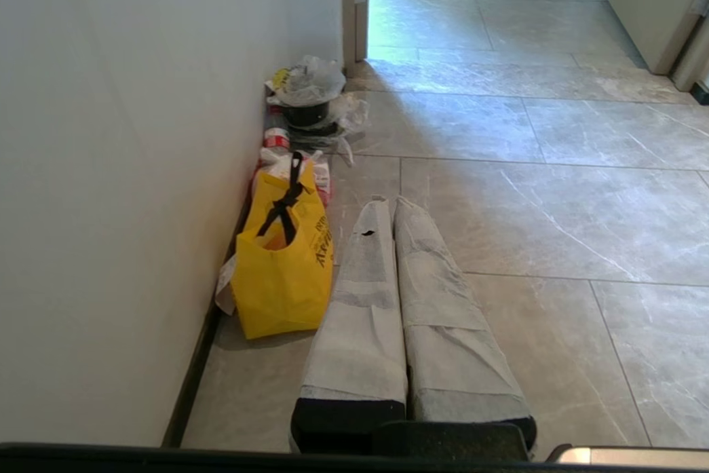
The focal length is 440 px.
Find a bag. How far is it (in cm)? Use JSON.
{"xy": [281, 280], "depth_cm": 72.5}
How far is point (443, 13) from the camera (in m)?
2.079
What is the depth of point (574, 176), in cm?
121.8
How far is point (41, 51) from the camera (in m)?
0.413
